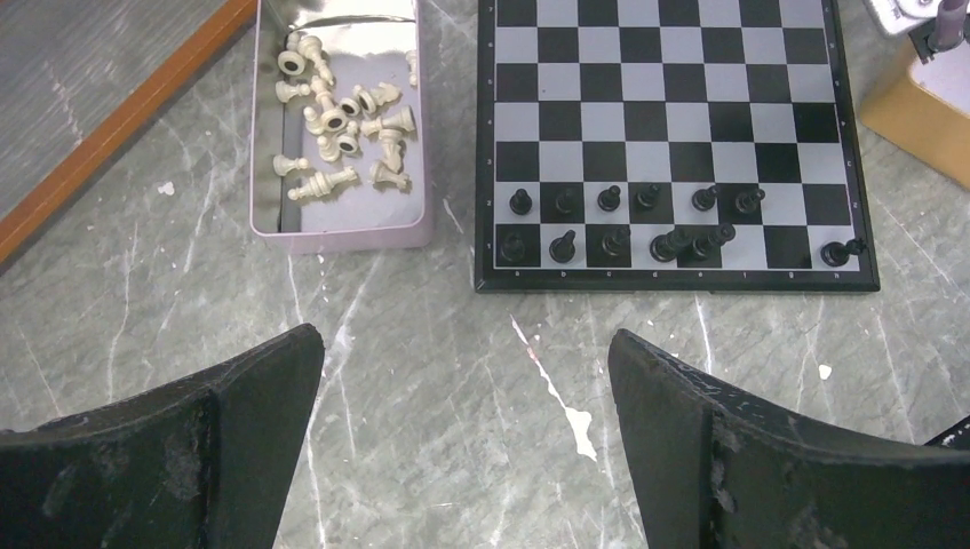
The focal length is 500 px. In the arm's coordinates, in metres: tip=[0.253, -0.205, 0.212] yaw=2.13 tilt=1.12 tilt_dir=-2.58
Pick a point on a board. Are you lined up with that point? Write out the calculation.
Board: at (682, 96)
Spot straight below the gripper: (476, 369)
Offset right in the picture: about 0.150 m
Offset up in the picture: about 0.201 m
Picture right, in the arm's axes = (cos(yaw), sin(yaw)) = (cos(2.13), sin(2.13)) = (-0.531, 0.848)
Picture up, in the arm's axes = (-sin(yaw), cos(yaw)) = (-0.848, -0.531)
Move = offset right * picture right + offset up * picture up = 0.150 * (-0.531, 0.848) + 0.201 * (-0.848, -0.531) = (-0.250, 0.020) m
New position = tip + move = (0.253, -0.205) + (-0.250, 0.020) = (0.003, -0.185) m
Distance to move = sqrt((-0.250)^2 + 0.020^2) = 0.251 m
Lined up (within 0.02 m)? 0.251 >= 0.02, so no
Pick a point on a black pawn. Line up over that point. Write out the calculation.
Black pawn: at (836, 252)
Spot straight below the gripper: (476, 369)
Offset right in the picture: about 0.246 m
Offset up in the picture: about 0.081 m
Picture right, in the arm's axes = (cos(yaw), sin(yaw)) = (cos(2.13), sin(2.13)) = (-0.531, 0.848)
Picture up, in the arm's axes = (-sin(yaw), cos(yaw)) = (-0.848, -0.531)
Move = offset right * picture right + offset up * picture up = 0.246 * (-0.531, 0.848) + 0.081 * (-0.848, -0.531) = (-0.199, 0.166) m
New position = tip + move = (0.253, -0.205) + (-0.199, 0.166) = (0.054, -0.039) m
Distance to move = sqrt((-0.199)^2 + 0.166^2) = 0.259 m
Lined up before the move (within 0.02 m)? 0.259 >= 0.02, so no
